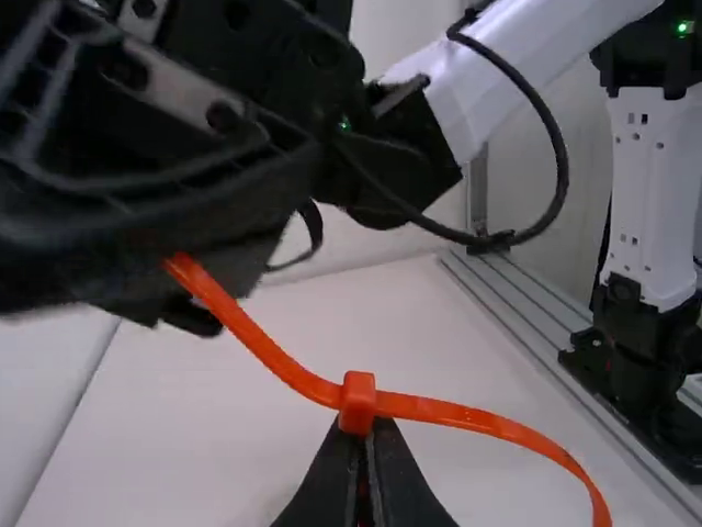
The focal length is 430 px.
1. distance from camera to the spot at (588, 405)? Use millimetres. Answer in JSON.
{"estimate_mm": 509}
2. Please tell me the depth of the spot at (683, 118) as seen from the camera. Use millimetres. Answer in JSON.
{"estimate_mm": 309}
3. The spot at (1, 366) is further than the spot at (206, 74) by how much? Use millimetres. Answer in JSON.
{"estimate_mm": 421}
4. Looking at this photo, is the spot at (342, 79) or the spot at (226, 408) farther from where the picture was taken? Answer in JSON.
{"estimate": "spot at (226, 408)"}
